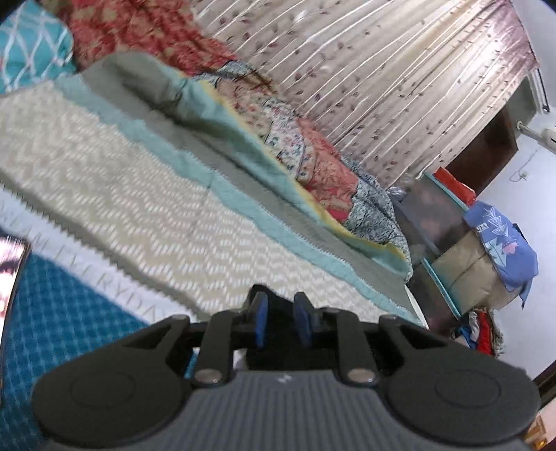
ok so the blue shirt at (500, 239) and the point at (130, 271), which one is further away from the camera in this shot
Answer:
blue shirt at (500, 239)
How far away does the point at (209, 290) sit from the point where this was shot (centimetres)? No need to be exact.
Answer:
32
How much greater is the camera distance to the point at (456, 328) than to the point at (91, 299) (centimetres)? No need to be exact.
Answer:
75
